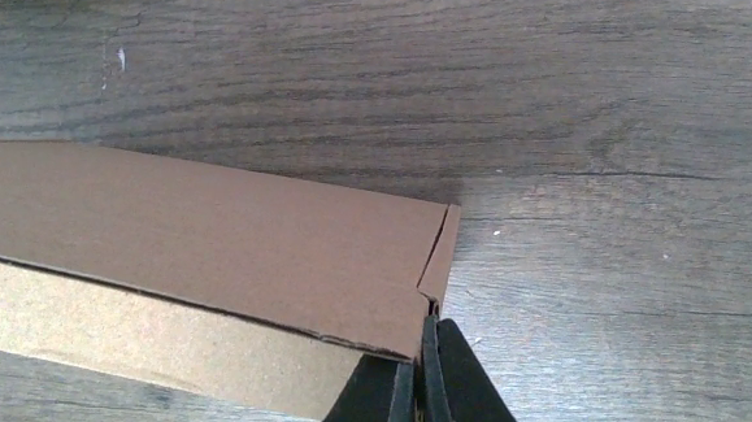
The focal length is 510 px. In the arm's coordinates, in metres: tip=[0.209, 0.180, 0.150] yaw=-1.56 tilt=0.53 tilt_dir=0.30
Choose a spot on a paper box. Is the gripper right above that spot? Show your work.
Paper box: at (237, 285)
Spot straight below the gripper: (417, 350)
Gap right in the image ≈ -0.038 m
Gap up in the image ≈ 0.010 m
Image right, in the arm's axes = (cos(yaw), sin(yaw)) = (cos(-1.56), sin(-1.56)) = (0.011, -1.000)
Image up, in the arm's axes = (-sin(yaw), cos(yaw)) = (1.000, 0.011)
Move = gap right × image right + gap up × image up = -0.038 × (0.011, -1.000) + 0.010 × (1.000, 0.011) = (0.010, 0.038) m
New position = tip + move = (0.209, 0.180) + (0.010, 0.038) = (0.219, 0.218) m
Distance to move = √(0.010² + 0.038²) = 0.039 m
Lined up (within 0.02 m)? 0.039 ≥ 0.02, so no
